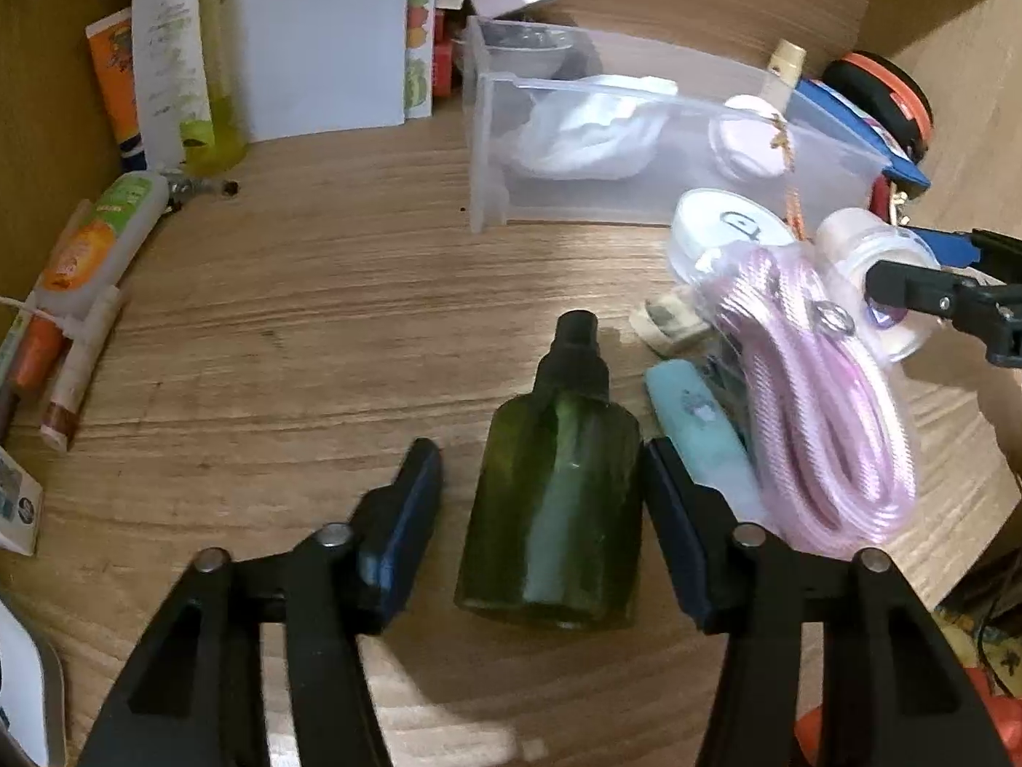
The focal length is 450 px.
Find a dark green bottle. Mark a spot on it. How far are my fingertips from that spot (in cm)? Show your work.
Where the fingertips would meet: at (542, 453), depth: about 13.1 cm
Dark green bottle: at (553, 532), depth: about 8.1 cm
Forward = object depth - fingertip depth = 8.1 - 13.1 = -5.0 cm
Right of the fingertips: about 0.2 cm
Down from the fingertips: about 0.3 cm
Distance = sqrt(forward^2 + right^2 + down^2) = sqrt((-5.0)^2 + 0.2^2 + 0.3^2) = 5.0 cm
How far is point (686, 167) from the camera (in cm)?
20.1
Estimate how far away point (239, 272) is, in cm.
17.1
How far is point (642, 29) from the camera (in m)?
0.372
